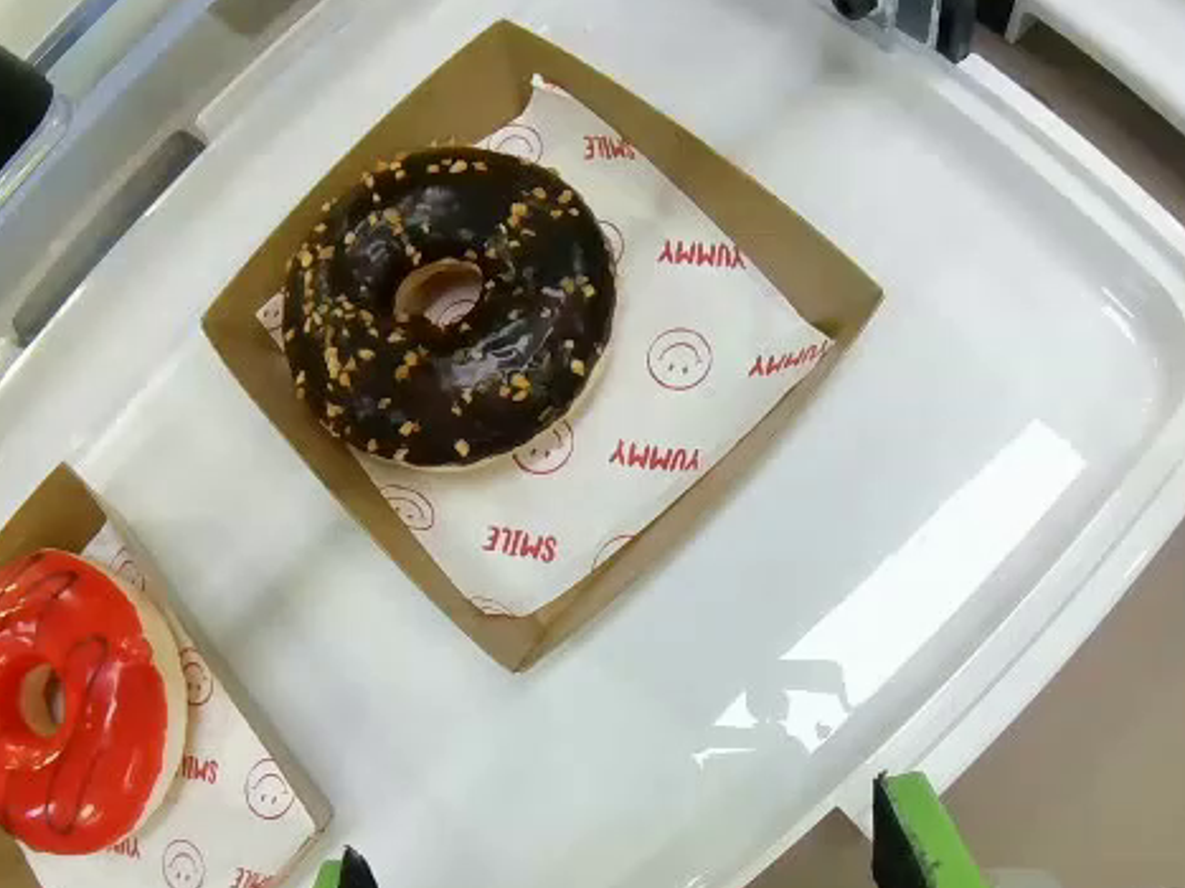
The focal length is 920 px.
### What width must the gripper clear to close on the chocolate donut at pixel (417, 391)?
8.8 cm

### i need the depth for the brown cardboard box at pixel (478, 90)
25.0 cm

### the depth at the chocolate donut at pixel (417, 391)?
22.6 cm

### Please determine how far apart the brown cardboard box at pixel (478, 90) and the red-glazed donut at pixel (79, 785) are.
23.7 cm

